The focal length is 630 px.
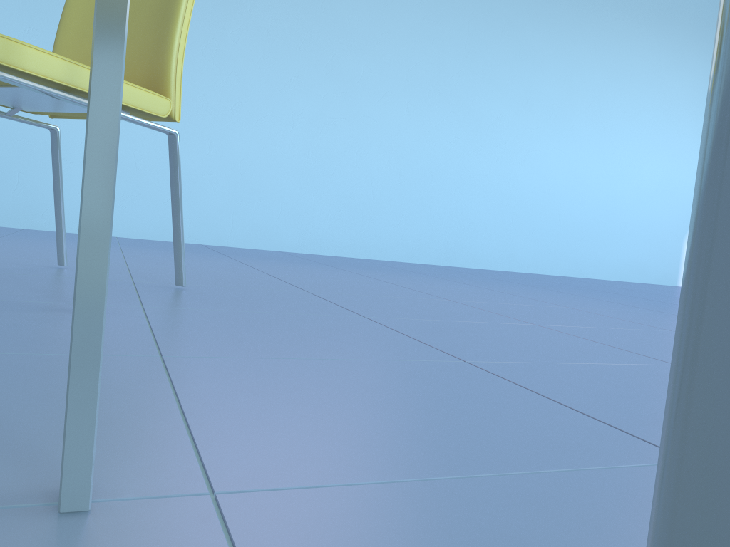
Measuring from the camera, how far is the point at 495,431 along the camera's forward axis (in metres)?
0.54

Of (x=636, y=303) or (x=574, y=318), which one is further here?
(x=636, y=303)

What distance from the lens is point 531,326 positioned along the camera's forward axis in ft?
4.20

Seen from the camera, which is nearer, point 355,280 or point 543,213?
point 355,280

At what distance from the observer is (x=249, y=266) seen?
6.75 ft

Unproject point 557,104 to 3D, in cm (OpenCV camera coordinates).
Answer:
(114, -100, 375)

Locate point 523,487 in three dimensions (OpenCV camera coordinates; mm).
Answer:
(107, 144, 425)

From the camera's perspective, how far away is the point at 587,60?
152 inches

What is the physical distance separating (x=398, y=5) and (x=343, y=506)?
11.1ft

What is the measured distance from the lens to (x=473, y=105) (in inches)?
139

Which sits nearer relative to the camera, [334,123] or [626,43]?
[334,123]

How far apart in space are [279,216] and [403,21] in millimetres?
1237

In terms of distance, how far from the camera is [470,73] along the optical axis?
352 cm

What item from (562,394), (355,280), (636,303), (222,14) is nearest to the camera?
(562,394)

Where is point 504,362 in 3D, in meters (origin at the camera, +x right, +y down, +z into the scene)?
(0.19, 0.12, 0.86)

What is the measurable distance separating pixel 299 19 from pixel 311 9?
0.08m

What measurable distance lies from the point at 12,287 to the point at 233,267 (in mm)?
908

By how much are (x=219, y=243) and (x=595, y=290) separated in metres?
1.79

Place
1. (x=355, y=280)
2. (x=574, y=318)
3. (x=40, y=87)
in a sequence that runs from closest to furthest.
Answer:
(x=40, y=87) → (x=574, y=318) → (x=355, y=280)

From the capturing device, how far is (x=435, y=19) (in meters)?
3.44

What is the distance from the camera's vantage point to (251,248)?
3.21m

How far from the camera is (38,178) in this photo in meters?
2.87

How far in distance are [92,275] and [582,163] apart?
3.85 meters
